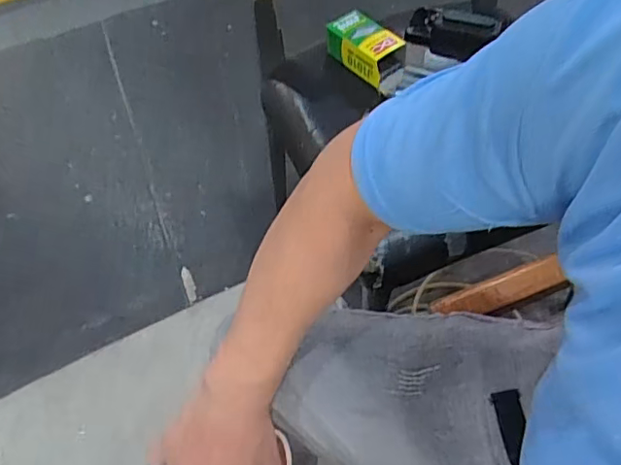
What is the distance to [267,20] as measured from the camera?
1.08 m

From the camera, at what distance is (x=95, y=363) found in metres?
1.12

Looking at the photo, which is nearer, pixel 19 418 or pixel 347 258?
pixel 347 258

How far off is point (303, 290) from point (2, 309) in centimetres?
95.6

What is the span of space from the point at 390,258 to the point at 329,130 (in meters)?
0.24

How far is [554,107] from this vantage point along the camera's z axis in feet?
0.85

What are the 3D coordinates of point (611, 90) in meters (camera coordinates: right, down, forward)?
(0.127, -0.060, 0.233)

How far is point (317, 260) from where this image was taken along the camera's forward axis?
1.461 ft

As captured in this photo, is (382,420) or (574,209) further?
(382,420)

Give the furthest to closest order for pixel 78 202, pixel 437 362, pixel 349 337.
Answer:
pixel 78 202
pixel 349 337
pixel 437 362

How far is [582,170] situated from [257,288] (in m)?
0.27

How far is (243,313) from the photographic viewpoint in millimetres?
465

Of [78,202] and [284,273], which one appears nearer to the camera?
[284,273]

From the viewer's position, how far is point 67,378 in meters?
1.11

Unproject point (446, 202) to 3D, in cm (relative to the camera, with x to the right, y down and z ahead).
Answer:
(8.5, -1.9, 35.1)

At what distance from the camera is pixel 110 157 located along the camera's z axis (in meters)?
1.41

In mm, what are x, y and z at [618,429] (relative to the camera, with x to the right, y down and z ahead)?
(152, 97, 275)

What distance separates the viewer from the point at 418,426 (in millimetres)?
492

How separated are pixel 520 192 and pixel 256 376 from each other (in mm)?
285

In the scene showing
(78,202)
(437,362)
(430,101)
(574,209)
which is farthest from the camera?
(78,202)

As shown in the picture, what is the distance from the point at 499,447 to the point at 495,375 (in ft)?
0.19

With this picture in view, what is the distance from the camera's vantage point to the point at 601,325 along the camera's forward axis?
0.918ft

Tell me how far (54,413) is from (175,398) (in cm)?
22.1
